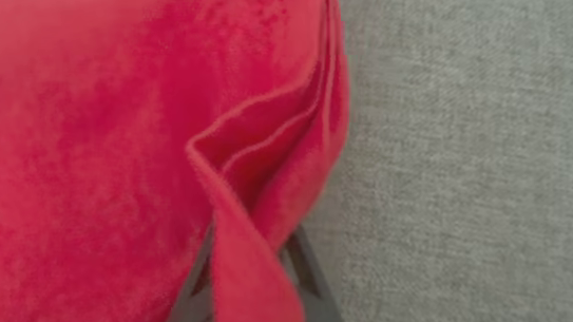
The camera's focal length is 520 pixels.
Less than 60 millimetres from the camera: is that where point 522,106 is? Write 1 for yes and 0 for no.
0
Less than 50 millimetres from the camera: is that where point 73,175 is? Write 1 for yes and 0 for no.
0
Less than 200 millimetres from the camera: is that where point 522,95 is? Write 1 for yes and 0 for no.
1
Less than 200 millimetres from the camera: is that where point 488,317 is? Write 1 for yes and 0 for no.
1
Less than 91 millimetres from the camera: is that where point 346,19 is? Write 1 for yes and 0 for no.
0
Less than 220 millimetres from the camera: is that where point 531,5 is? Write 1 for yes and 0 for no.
1
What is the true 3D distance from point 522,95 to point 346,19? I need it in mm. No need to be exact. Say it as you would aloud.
Forty-two millimetres.
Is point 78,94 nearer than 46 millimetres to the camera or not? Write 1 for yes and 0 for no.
0
